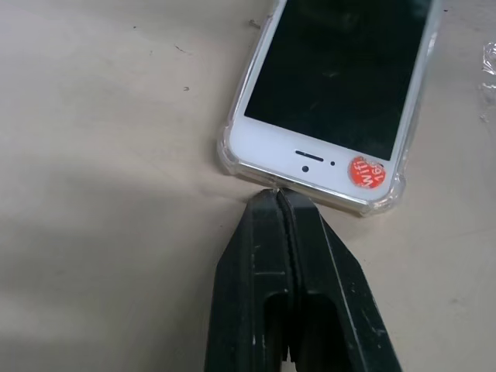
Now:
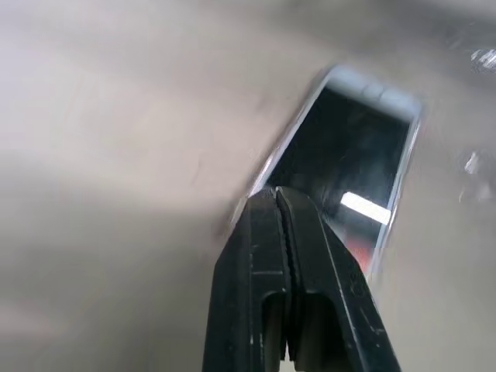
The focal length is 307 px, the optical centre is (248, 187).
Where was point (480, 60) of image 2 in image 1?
out of view
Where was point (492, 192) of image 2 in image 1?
out of view
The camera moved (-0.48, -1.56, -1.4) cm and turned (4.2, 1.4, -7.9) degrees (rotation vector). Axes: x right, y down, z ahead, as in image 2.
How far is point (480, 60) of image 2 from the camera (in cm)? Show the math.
Match in image 1: out of view, so can't triangulate
Estimated depth ≈ 20.6 cm
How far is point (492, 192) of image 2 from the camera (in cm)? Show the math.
Match in image 1: out of view, so can't triangulate
Estimated depth ≈ 14.4 cm
